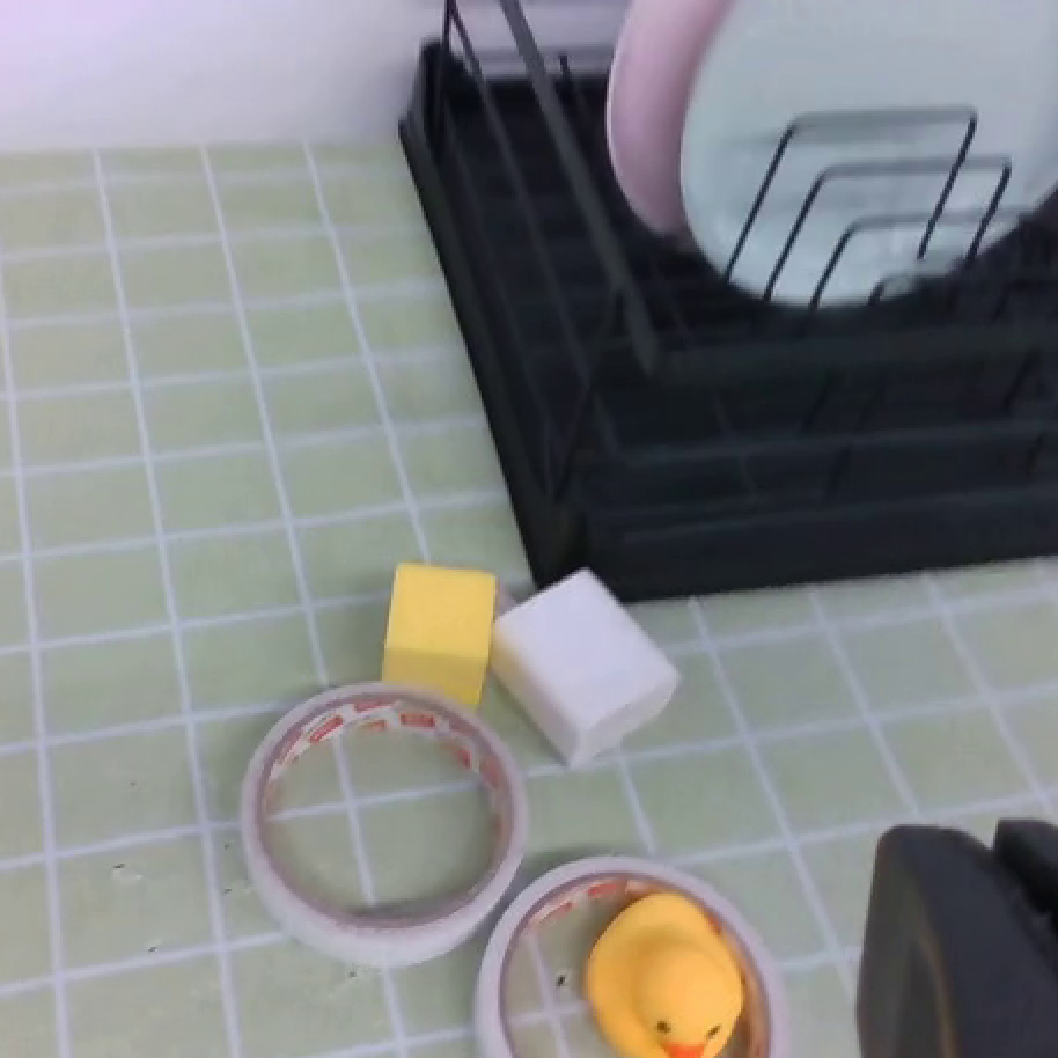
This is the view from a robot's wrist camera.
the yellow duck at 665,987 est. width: 5.0cm
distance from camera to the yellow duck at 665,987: 41.1cm
